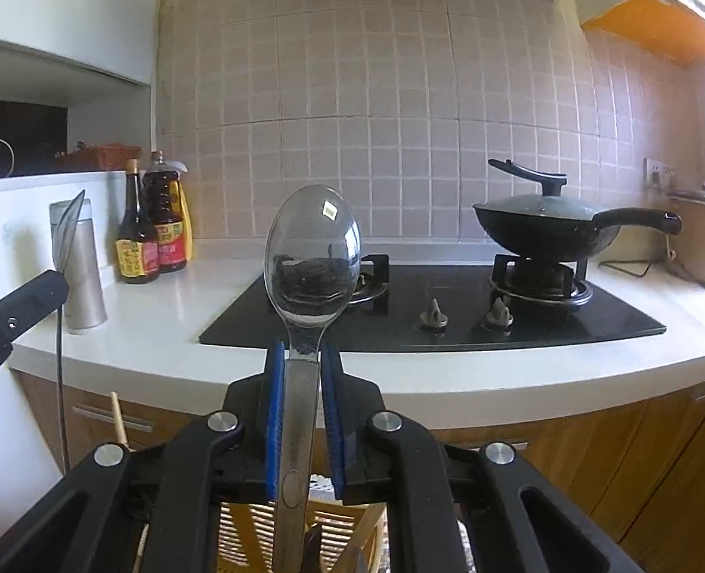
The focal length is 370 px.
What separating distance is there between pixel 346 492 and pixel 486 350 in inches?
16.21

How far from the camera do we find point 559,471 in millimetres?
421

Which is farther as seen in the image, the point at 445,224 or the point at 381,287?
the point at 445,224

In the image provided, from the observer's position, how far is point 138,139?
0.820 metres

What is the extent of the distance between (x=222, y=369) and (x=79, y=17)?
2.518 feet

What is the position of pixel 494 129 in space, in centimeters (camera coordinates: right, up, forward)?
(37.5, 39.1, 82.8)

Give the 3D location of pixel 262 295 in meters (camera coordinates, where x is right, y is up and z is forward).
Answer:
(-0.156, -0.016, 0.629)

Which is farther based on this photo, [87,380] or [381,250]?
[381,250]

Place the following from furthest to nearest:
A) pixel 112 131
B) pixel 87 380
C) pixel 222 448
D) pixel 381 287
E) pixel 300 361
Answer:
pixel 112 131 > pixel 381 287 > pixel 87 380 > pixel 300 361 > pixel 222 448

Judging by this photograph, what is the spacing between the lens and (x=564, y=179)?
60.8 centimetres

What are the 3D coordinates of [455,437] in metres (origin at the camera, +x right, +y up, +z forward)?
(0.122, -0.174, 0.386)

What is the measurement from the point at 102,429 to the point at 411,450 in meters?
0.539

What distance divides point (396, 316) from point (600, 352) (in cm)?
30.7

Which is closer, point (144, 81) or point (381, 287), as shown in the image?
point (381, 287)

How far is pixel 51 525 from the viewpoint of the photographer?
3.9 cm

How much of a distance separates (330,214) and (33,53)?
28.99 inches

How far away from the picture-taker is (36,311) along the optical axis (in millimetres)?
118

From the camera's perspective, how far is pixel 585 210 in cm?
51.2

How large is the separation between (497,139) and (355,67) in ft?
1.318

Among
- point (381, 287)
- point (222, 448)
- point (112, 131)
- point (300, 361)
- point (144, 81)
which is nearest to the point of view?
point (222, 448)

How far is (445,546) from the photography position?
0.047 m

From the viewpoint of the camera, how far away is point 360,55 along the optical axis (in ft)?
2.572

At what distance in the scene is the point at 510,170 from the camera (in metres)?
0.584
